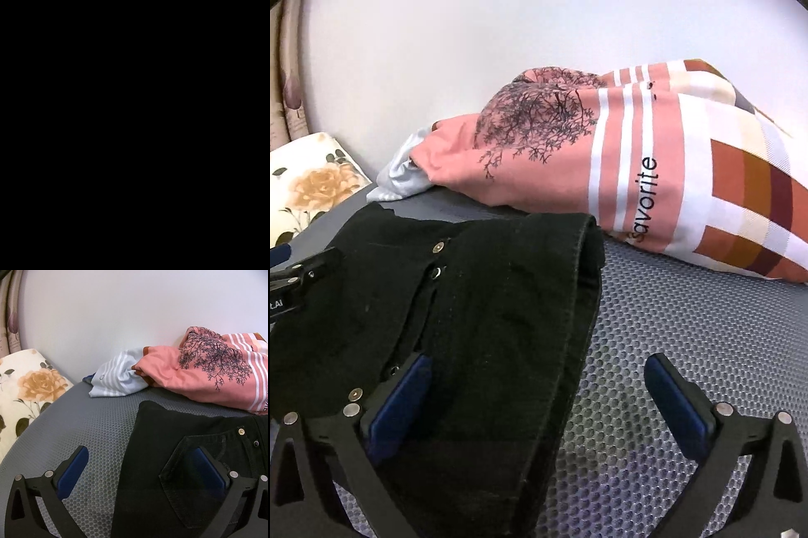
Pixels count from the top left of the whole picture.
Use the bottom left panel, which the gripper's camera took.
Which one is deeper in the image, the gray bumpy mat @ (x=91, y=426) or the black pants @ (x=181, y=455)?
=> That's the gray bumpy mat.
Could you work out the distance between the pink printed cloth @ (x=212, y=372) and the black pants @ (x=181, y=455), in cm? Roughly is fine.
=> ~19 centimeters
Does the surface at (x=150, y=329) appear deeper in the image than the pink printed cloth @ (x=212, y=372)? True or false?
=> True.
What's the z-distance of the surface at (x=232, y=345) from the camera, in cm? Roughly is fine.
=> Around 24 centimeters.
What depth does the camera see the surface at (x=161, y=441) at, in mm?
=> It's about 139 millimeters away.
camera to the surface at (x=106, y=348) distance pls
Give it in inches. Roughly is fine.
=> I'd estimate 16 inches.
